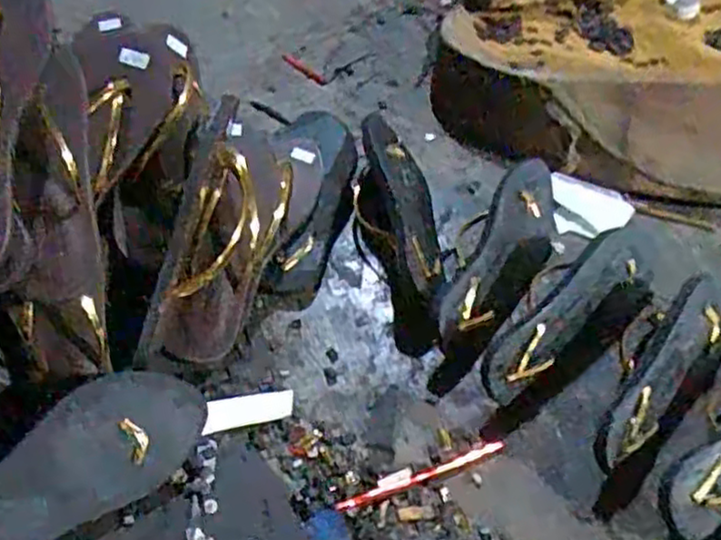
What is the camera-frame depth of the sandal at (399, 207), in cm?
77.6
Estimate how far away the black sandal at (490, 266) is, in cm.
71.8
